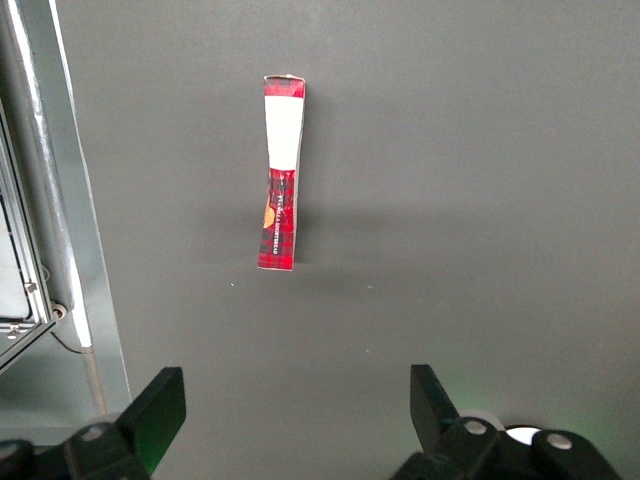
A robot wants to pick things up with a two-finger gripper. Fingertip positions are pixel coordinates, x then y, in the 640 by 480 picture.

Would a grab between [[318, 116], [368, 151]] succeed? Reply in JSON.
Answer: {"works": false, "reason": "misses"}

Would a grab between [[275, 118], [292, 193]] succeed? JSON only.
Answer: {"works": false, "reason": "too_narrow"}

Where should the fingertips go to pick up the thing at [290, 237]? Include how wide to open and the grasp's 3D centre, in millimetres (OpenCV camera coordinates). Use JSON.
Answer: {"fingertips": [[262, 175], [306, 179]], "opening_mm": 51, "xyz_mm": [-45, -78, 448]}

